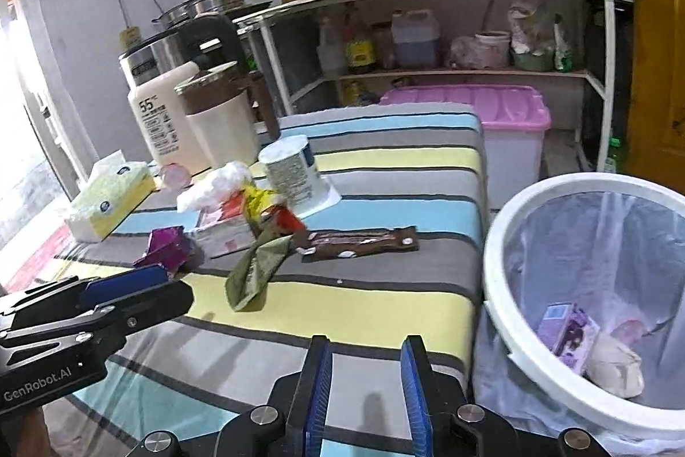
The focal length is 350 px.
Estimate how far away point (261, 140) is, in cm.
50.5
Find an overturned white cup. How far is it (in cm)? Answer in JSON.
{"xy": [291, 172], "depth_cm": 29.4}
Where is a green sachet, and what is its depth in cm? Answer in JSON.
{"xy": [257, 269], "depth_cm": 25.2}
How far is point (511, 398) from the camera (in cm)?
19.4
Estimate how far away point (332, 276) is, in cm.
25.1
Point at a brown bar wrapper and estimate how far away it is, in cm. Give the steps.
Position in the image: (363, 241)
Opposite edges: (307, 246), (418, 239)
Span in the image = √((418 − 307)² + (246 − 239)²) = 111 px
Physical span ≈ 8.2 cm
Depth = focal length × physical span / span in the image = 350 × 8.2 / 111 = 25.9 cm
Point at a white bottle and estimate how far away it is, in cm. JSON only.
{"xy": [162, 123], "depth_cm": 41.5}
